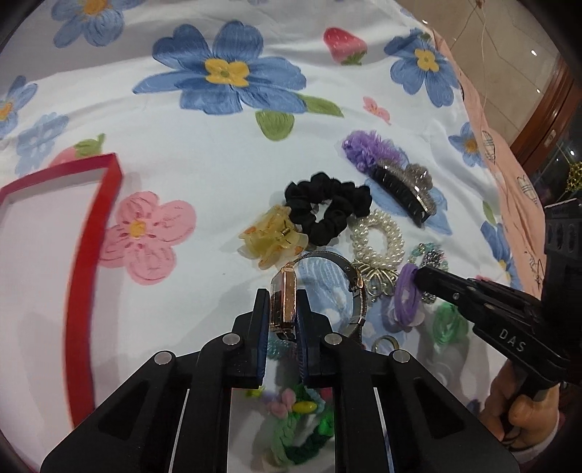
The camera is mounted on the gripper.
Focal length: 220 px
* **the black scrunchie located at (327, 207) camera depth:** 181 mm
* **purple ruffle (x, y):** (367, 151)
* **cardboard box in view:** No
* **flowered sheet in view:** Yes
